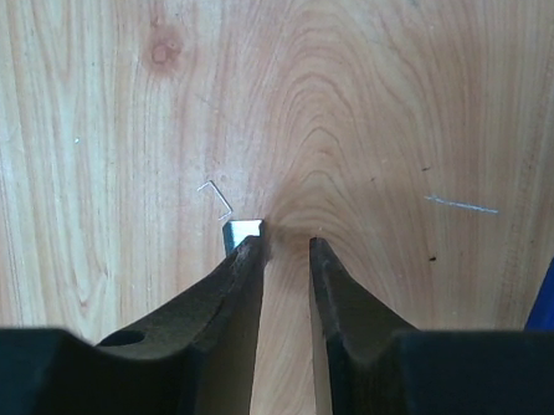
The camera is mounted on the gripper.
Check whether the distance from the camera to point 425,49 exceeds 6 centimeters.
Yes

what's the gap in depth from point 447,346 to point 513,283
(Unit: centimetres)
12.0

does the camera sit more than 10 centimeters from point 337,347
No

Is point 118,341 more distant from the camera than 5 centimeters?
Yes

